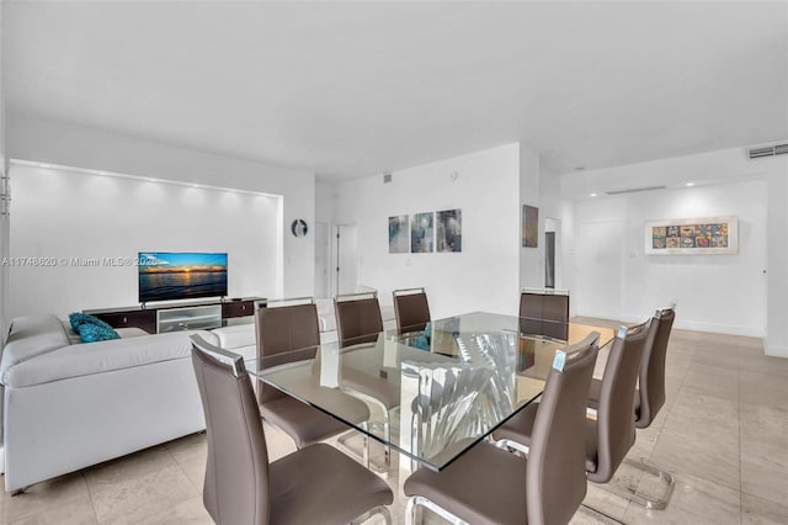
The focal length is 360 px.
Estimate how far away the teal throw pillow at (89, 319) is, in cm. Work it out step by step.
Edge pixels: (71, 328), (112, 326)
Real size ≈ 33.3 cm
Size in pixels = √((112 - 71)² + (328 - 326)²) = 41 px
Distance = focal length · real size / size in pixels = 360 · 33.3 / 41 = 292.4 cm
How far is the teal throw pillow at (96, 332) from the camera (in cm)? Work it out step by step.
Edge pixels: (77, 335), (115, 331)
Real size ≈ 26.6 cm
Size in pixels = √((115 - 77)² + (335 - 331)²) = 38 px
Distance = focal length · real size / size in pixels = 360 · 26.6 / 38 = 252.0 cm
